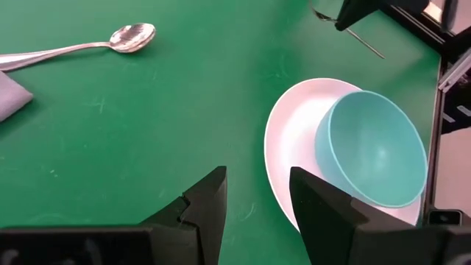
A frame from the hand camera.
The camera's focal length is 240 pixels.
Q1. how much do we shift the wrist sideways to center the fingers on the plate at (295, 147)
In centimeters, please. Format: JSON Positive means right.
A1. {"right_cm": 7.5}

Q2. Given the gripper's current pointing direction, how far ahead of the fingertips is the plate at (295, 147) in centimeters? Format: JSON
A2. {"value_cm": 23.1}

